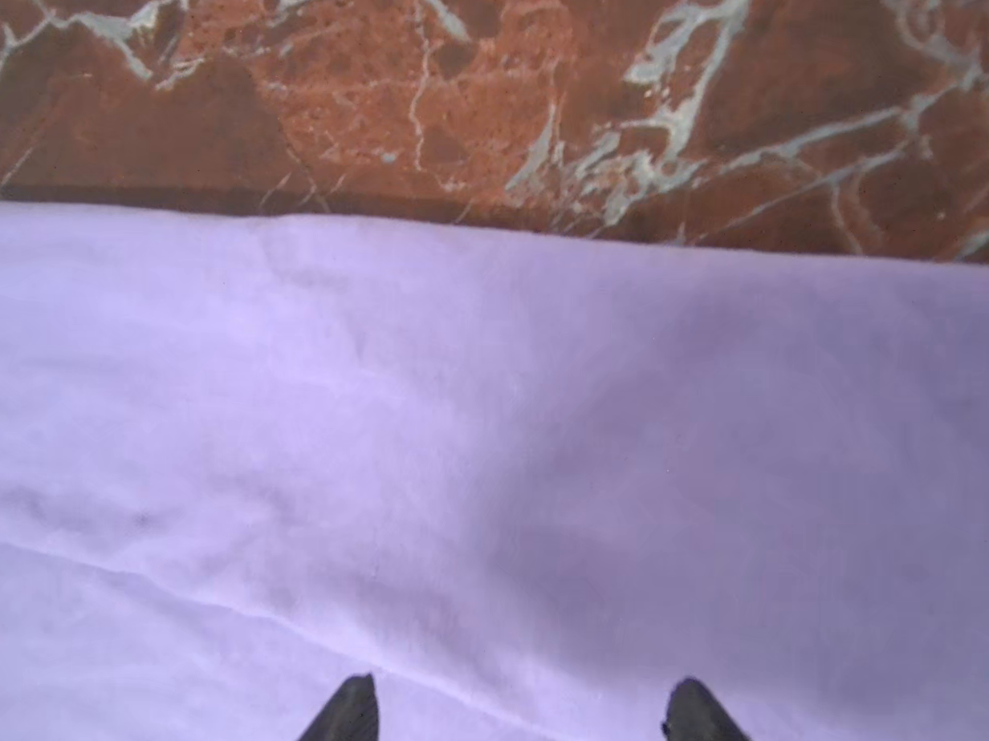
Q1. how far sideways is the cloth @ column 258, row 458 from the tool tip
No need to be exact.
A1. Left: 0.06 m.

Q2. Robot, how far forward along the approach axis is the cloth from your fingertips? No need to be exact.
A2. Approximately 0.05 m.

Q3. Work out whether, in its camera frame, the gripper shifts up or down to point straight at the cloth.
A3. Up.

